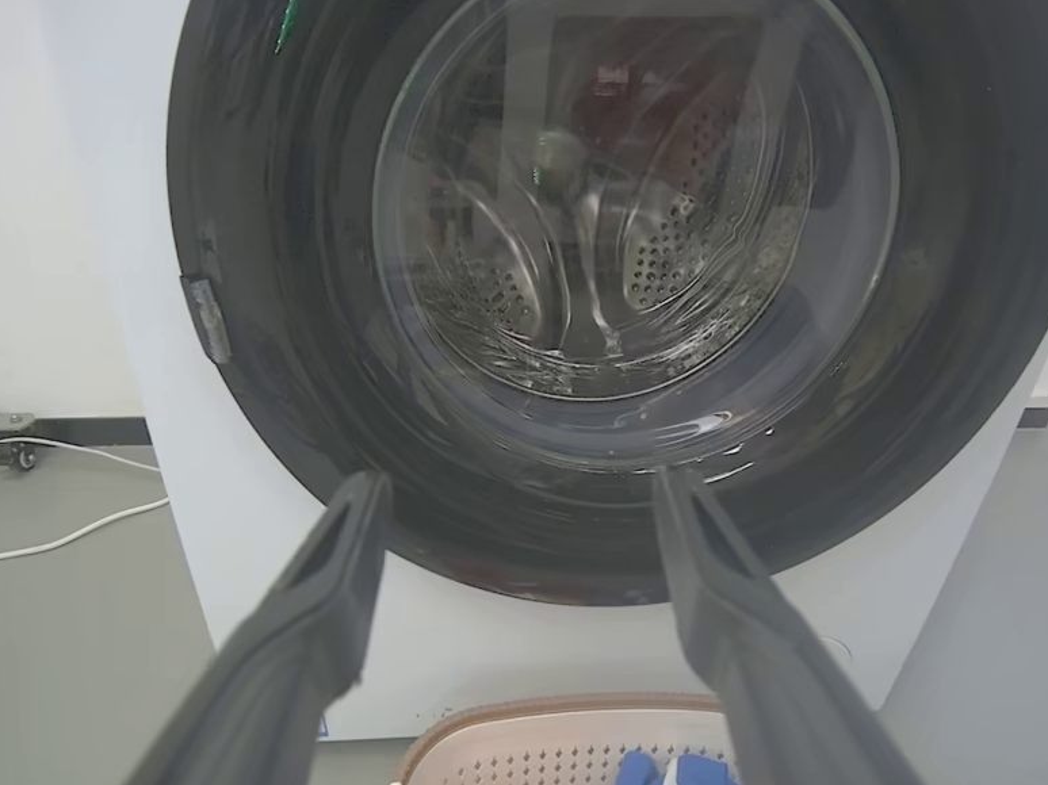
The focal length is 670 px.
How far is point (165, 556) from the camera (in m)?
0.85
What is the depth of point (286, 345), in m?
0.37
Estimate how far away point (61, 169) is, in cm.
83.8
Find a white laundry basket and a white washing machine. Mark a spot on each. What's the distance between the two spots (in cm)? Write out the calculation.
White laundry basket: at (507, 777), depth ≈ 51.8 cm
White washing machine: at (554, 233), depth ≈ 42.6 cm
Difference in the image plane ≈ 39.7 cm
Depth difference = 51.8 − 42.6 = 9.2 cm
Straight-line distance = √(difference in the image plane² + depth difference²) = √(39.7² + 9.2²) = 40.8 cm
